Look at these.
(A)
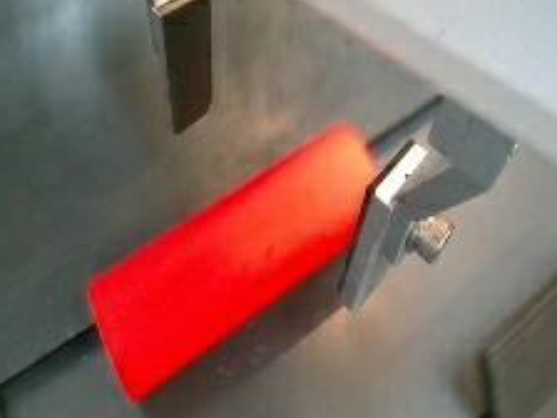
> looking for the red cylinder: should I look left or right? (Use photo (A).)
left
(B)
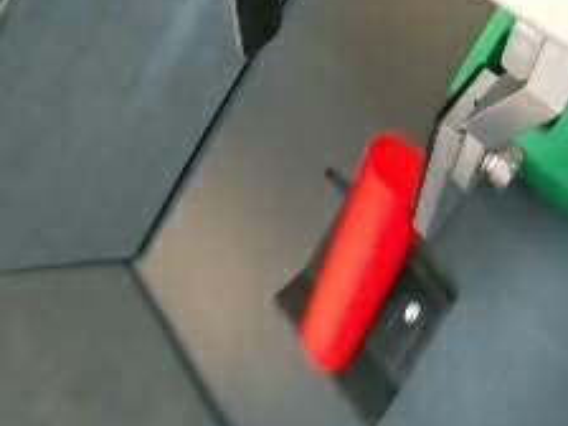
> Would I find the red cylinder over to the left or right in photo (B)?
right
